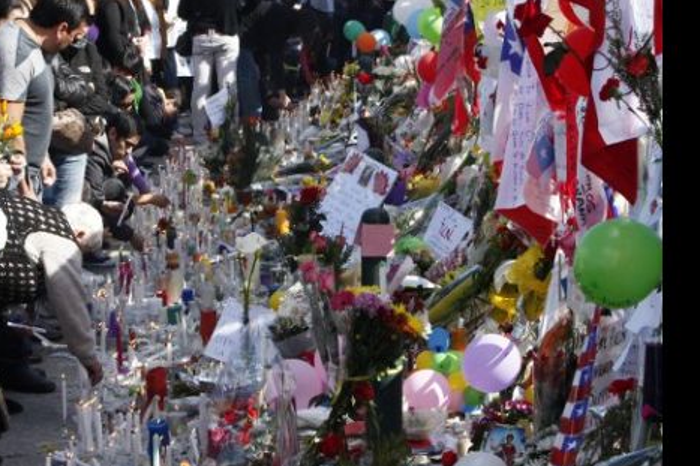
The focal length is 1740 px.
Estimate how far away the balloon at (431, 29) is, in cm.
1068.8
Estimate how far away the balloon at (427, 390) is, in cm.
577.3
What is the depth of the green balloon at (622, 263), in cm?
415.6
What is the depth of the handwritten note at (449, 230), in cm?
685.9
